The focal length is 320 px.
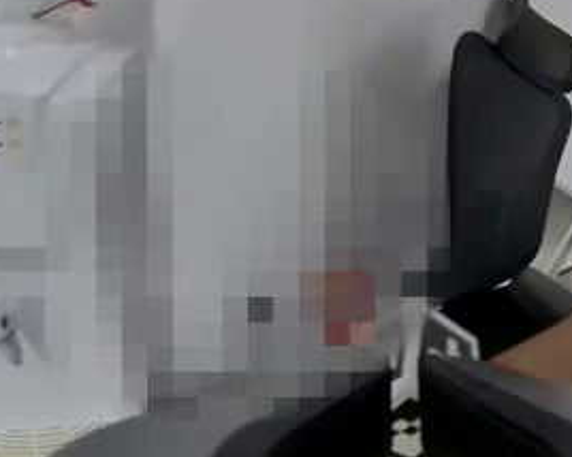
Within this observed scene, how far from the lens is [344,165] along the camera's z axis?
1.913 ft

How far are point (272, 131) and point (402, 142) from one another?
0.860 ft

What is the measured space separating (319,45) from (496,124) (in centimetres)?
36.2

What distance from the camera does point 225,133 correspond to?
0.50 m

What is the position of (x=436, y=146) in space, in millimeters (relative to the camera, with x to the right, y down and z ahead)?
(315, -180, 623)

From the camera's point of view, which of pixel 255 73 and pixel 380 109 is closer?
pixel 255 73

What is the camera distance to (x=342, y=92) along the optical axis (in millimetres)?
516

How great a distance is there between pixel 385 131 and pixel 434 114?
0.12 m

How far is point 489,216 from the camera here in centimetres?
56.8

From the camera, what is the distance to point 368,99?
533 mm

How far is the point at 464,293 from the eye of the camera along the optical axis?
24.78 inches

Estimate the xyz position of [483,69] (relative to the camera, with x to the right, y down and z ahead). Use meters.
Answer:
(0.326, -0.283, 0.445)

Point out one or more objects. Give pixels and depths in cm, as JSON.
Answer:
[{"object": "black office chair", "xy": [496, 163], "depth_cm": 52.8}]

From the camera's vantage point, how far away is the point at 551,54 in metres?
0.48

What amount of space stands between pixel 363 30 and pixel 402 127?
0.20 meters

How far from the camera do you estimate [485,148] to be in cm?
50.4

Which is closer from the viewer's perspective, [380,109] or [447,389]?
[447,389]

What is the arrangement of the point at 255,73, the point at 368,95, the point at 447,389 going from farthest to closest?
the point at 368,95 > the point at 255,73 > the point at 447,389
